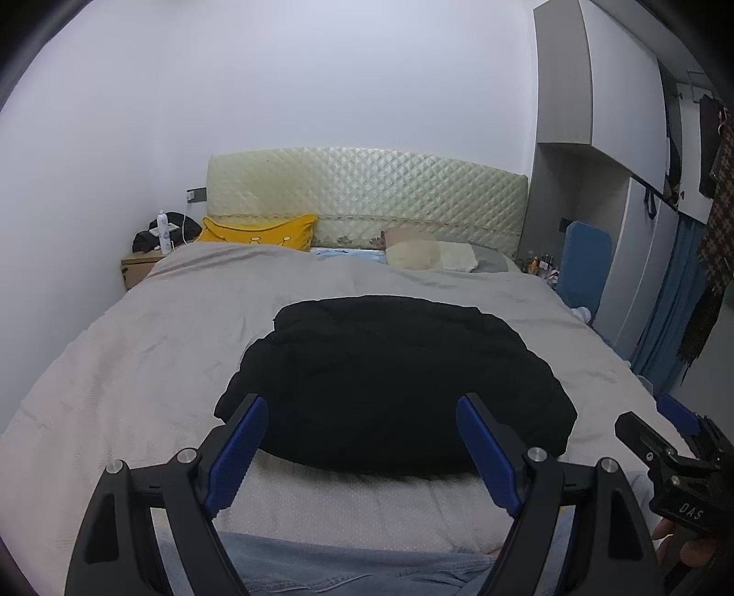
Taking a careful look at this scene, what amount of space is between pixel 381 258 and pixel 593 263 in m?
1.059

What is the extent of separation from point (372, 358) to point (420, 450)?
142mm

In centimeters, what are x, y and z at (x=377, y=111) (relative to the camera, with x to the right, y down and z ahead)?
(7.7, -107.2, 115.6)

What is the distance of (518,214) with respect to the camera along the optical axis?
1320 millimetres

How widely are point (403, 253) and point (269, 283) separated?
59.5 centimetres

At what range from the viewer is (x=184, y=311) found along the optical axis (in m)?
0.739

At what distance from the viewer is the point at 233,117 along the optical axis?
3.743ft

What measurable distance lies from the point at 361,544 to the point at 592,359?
0.818 metres

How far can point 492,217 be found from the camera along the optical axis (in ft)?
4.374

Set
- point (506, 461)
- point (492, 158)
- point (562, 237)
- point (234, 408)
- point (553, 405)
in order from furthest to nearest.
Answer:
point (562, 237) → point (492, 158) → point (553, 405) → point (234, 408) → point (506, 461)

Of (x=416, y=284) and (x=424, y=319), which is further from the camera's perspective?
(x=416, y=284)

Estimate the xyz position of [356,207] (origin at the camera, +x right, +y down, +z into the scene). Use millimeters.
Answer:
(-33, -569, 1356)

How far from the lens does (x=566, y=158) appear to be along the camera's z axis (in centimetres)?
112.2

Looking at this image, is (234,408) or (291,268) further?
(291,268)

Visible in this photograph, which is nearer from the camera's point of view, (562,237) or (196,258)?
(196,258)

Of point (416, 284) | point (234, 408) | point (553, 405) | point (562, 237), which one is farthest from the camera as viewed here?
point (562, 237)

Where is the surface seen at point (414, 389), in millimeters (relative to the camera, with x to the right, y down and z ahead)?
(68, 92, 356)

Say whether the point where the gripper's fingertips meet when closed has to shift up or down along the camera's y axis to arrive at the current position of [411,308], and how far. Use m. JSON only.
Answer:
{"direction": "up", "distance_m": 0.055}

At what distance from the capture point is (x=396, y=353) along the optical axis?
0.394 meters

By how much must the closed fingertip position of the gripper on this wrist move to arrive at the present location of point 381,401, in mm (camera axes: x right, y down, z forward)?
(24, 68, 215)

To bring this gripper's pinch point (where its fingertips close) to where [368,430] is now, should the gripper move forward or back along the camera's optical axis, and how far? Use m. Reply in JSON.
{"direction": "forward", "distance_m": 0.198}

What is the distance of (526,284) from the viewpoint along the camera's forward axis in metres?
1.037

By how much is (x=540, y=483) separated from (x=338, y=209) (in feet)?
4.733

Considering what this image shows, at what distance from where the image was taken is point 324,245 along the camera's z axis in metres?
1.435

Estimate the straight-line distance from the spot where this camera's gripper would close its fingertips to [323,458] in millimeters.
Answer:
247

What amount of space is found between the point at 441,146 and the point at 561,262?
844 millimetres

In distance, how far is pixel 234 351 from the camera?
1.991 feet
